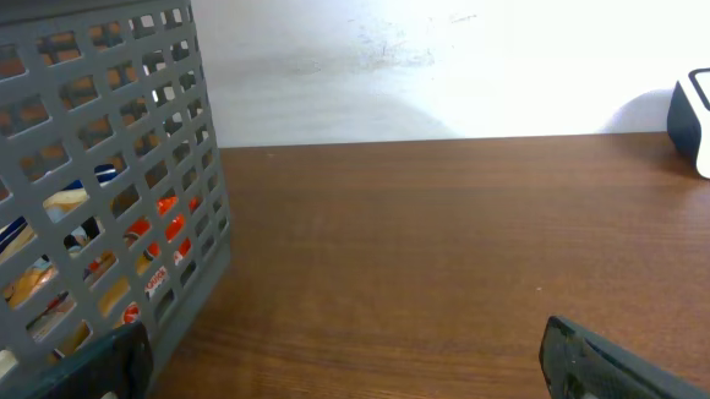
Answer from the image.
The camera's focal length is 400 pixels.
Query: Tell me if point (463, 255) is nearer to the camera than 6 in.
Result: no
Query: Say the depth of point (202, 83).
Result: Somewhere near 13.2 in.
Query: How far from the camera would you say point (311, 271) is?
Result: I'd estimate 15.3 in.
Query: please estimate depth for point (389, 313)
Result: It's roughly 12.9 in from the lens.
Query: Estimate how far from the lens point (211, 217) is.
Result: Close to 14.1 in.
